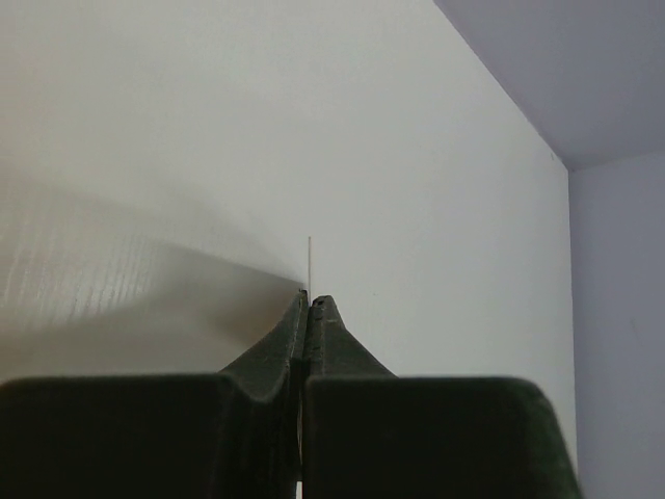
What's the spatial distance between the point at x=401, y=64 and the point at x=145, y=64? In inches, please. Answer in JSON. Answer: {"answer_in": 8.1}
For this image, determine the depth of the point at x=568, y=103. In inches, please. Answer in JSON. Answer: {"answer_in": 19.3}
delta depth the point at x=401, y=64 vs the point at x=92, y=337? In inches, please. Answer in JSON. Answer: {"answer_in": 6.6}
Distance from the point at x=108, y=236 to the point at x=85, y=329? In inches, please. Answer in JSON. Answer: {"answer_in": 1.4}
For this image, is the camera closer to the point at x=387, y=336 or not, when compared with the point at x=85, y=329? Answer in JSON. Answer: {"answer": false}
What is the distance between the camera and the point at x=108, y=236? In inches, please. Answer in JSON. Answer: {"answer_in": 6.1}
